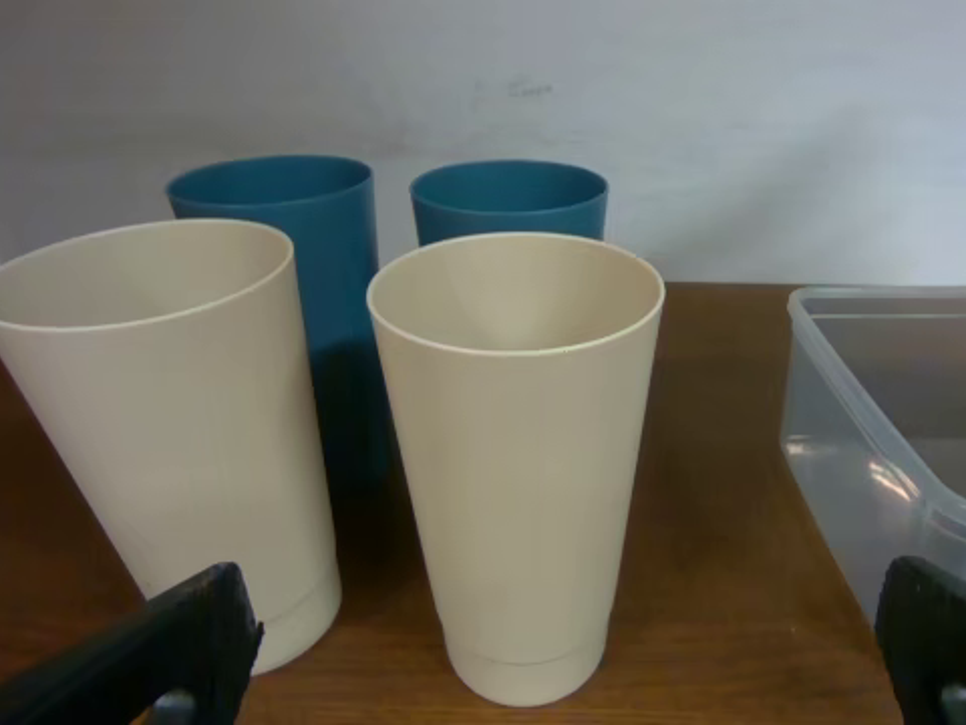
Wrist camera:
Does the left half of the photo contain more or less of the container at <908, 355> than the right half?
Less.
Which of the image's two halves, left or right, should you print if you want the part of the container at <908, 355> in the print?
Right.
